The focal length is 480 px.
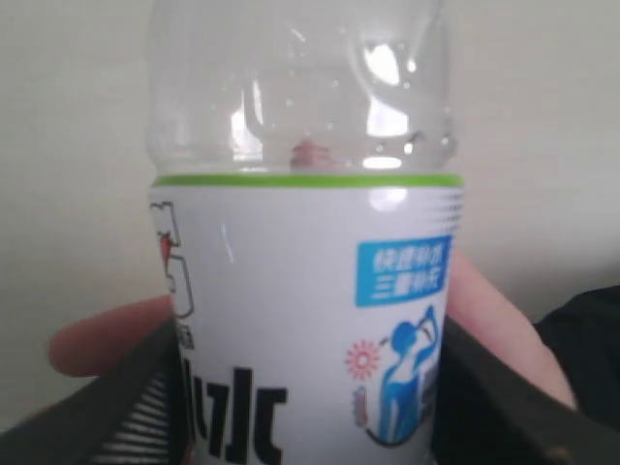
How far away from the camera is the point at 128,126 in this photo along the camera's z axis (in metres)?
0.295

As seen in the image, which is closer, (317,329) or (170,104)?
(317,329)

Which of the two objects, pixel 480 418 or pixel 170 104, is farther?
pixel 170 104

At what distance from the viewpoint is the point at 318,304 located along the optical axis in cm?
7.1

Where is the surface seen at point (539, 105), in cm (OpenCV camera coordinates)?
(15.0, -7.1, 31.4)

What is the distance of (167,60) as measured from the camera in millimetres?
294

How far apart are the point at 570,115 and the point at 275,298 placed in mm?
310

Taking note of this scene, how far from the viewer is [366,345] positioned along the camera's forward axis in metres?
0.074

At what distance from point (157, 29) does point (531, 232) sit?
26.6 centimetres

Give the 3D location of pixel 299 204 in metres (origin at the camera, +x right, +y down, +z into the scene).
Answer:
(-0.001, -0.001, 0.068)

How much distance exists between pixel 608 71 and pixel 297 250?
33.8cm

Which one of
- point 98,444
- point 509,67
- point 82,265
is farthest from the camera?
point 509,67

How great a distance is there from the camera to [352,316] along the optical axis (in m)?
0.072

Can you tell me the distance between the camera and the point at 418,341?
0.079 meters

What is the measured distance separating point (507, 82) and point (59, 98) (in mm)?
284

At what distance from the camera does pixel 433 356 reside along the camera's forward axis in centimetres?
8.5

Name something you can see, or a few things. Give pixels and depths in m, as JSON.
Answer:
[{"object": "bottle", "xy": [310, 321], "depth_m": 0.071}]

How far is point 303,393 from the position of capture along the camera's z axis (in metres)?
0.074
